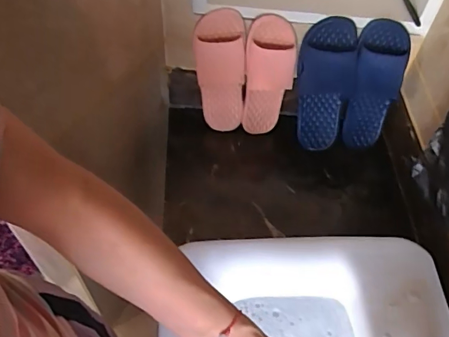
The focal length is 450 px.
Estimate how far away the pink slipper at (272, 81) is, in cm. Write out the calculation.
Edge pixels: (273, 13), (267, 133)
Actual span across the line of sight ~ 25.1 cm
Apparent span = sqrt((273 - 267)**2 + (133 - 13)**2) = 120 px
Depth = focal length * actual span / apparent span = 450 * 25.1 / 120 = 94.1 cm
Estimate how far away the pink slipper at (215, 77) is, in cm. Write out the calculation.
Edge pixels: (218, 8), (218, 131)
Actual span across the line of sight ~ 25.2 cm
Apparent span = 131 - 8 = 123 px
Depth = focal length * actual span / apparent span = 450 * 25.2 / 123 = 92.2 cm
